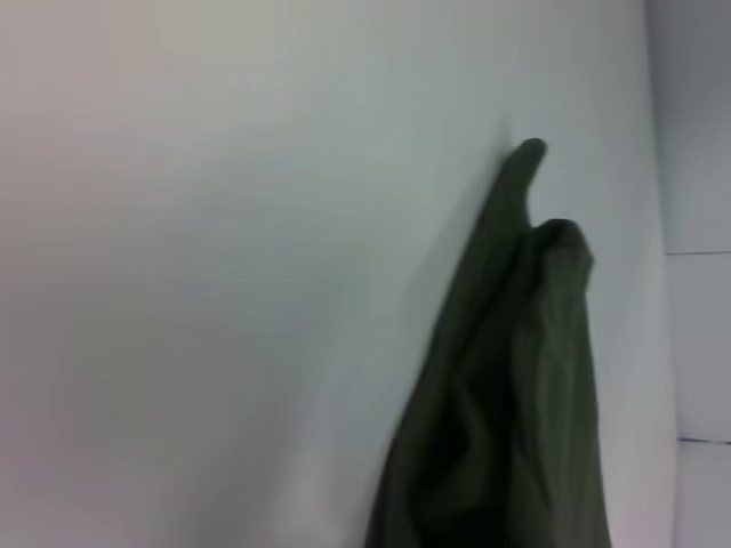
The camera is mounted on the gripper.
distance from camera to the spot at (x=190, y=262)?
I'd estimate 12.0 centimeters.
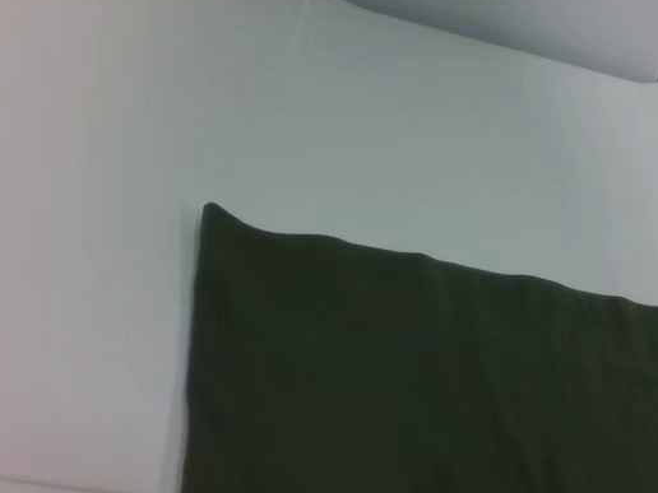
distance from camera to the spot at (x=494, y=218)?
I'd estimate 51.7 centimeters.
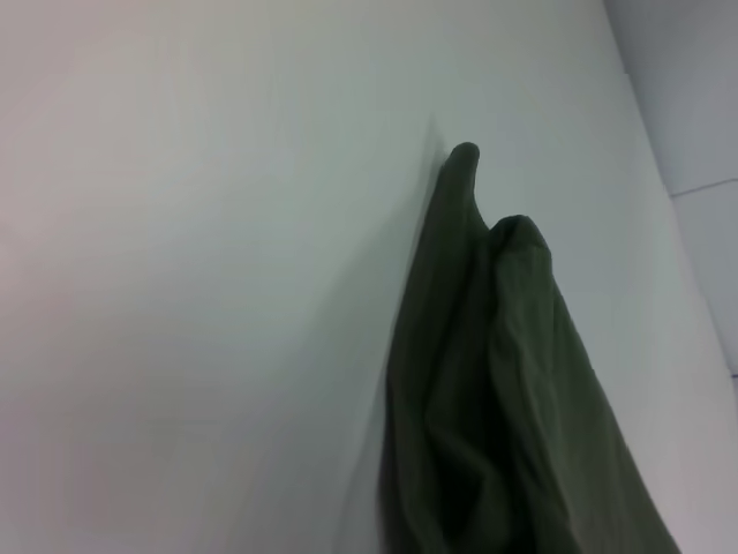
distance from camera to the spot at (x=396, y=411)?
I'd estimate 21.3 centimeters.
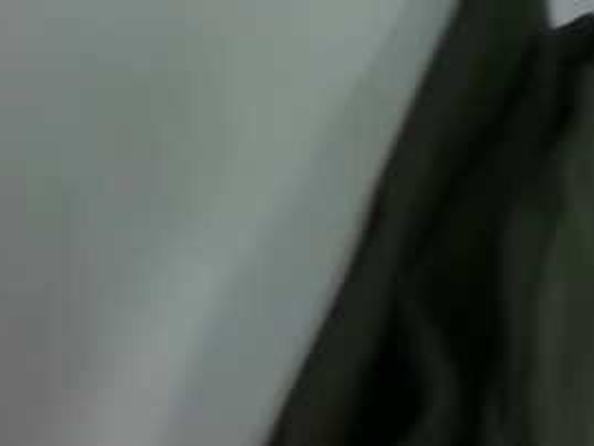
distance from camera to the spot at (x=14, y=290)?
I'd estimate 13.4 centimeters.
